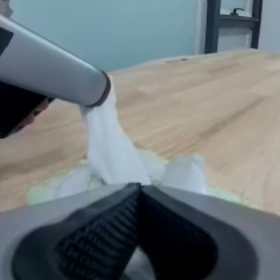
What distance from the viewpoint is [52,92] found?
0.10m

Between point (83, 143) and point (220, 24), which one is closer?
point (83, 143)

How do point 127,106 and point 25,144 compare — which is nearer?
point 25,144

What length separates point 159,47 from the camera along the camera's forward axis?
3.826ft

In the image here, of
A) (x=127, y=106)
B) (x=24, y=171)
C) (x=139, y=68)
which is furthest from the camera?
(x=139, y=68)

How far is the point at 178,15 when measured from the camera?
113.7cm

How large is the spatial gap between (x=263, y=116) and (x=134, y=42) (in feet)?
2.94

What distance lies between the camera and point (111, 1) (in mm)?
835

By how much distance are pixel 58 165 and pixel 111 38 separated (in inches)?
34.92

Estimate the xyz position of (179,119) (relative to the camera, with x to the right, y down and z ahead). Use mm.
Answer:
(68, -34, 343)

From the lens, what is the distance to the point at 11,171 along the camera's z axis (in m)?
0.23

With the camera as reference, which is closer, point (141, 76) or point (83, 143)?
point (83, 143)

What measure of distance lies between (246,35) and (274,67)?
1536mm

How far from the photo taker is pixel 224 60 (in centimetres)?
76.2

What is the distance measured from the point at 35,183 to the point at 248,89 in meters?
0.49

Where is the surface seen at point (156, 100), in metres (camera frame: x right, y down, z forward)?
(0.035, -0.080, 0.410)

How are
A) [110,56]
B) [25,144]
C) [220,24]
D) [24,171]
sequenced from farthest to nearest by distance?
[220,24]
[110,56]
[25,144]
[24,171]

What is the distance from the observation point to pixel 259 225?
0.07 m

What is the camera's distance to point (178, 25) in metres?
1.18

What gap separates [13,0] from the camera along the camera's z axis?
59.1 cm

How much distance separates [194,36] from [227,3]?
1.825ft

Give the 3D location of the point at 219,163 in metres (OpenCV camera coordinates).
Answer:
(0.097, 0.031, 0.247)

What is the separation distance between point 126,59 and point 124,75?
0.55 meters
